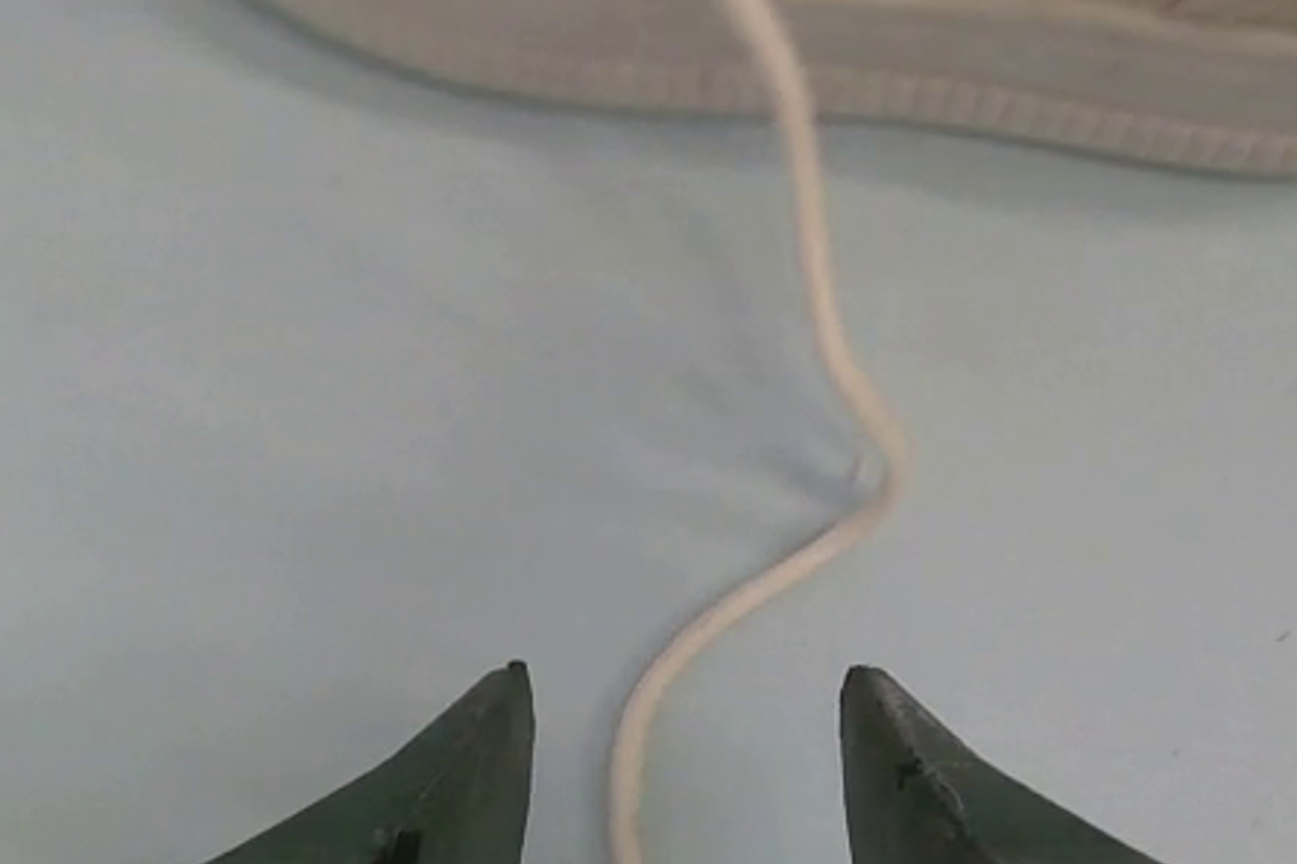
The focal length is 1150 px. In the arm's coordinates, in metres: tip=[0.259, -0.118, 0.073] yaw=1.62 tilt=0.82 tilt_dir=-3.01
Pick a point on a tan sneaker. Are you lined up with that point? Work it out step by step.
Tan sneaker: at (1257, 16)
Where the gripper would land if lowered vertically: (719, 640)
Offset right in the picture ≈ 0.074 m
Offset up in the picture ≈ 0.088 m
Picture right, in the arm's axes = (cos(yaw), sin(yaw)) = (cos(1.62), sin(1.62)) = (-0.049, 0.999)
Picture up, in the arm's axes = (-sin(yaw), cos(yaw)) = (-0.999, -0.049)
Move = offset right × picture right + offset up × picture up = 0.074 × (-0.049, 0.999) + 0.088 × (-0.999, -0.049) = (-0.092, 0.070) m
Goal = tip + move = (0.259, -0.118) + (-0.092, 0.070) = (0.167, -0.048) m
Distance to move = √((-0.092)² + 0.070²) = 0.116 m
Lined up (within 0.02 m)? 0.116 ≥ 0.02, so no
